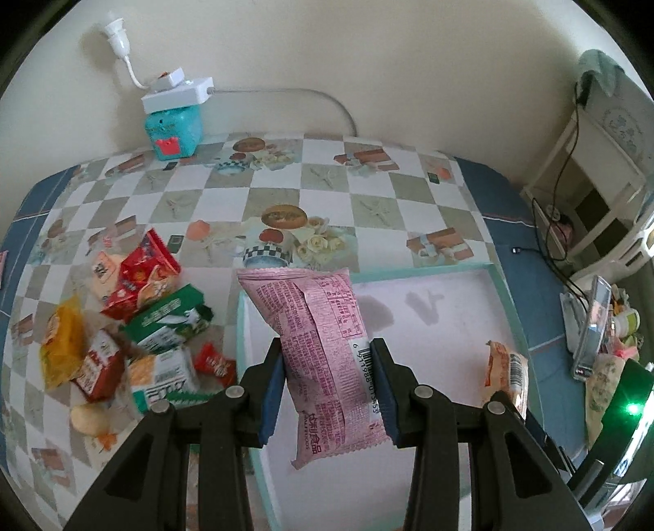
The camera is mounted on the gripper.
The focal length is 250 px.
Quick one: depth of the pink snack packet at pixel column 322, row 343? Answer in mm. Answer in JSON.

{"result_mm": 108}

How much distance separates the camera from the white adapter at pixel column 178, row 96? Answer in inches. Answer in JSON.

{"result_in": 9.3}

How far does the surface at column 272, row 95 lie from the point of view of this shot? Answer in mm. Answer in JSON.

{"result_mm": 319}

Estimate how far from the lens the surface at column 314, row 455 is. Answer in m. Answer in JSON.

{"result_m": 0.097}

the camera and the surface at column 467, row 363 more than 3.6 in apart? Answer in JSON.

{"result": true}

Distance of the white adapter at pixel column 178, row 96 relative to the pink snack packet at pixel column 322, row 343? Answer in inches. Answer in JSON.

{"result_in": 14.8}

